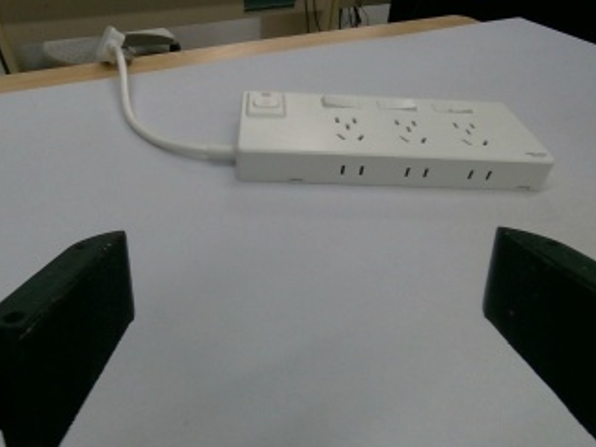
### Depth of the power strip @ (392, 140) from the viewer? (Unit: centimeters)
Maybe 27.6 centimeters.

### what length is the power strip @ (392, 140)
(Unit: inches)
It measures roughly 8.3 inches.

